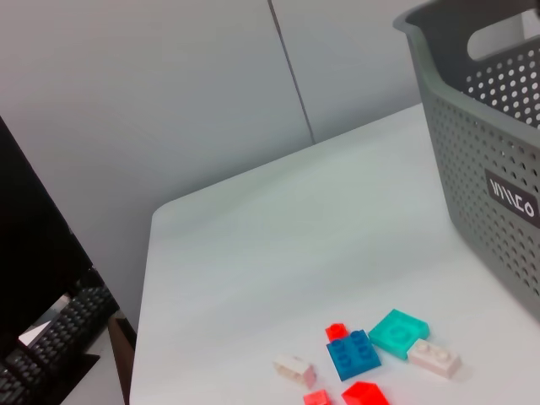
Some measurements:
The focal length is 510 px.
Euclidean the pale grey wall seen at (x=168, y=94)–the spot at (x=233, y=174) = 15.4 cm.
Euclidean the spot at (x=55, y=369)–the spot at (x=50, y=239) = 21.2 cm.
Euclidean the spot at (x=273, y=297)–the spot at (x=374, y=115) = 39.8 cm.
Euclidean the spot at (x=342, y=209)–the spot at (x=198, y=348) = 22.3 cm.
the pale grey wall seen at (x=168, y=94) camera range = 71.0 cm.
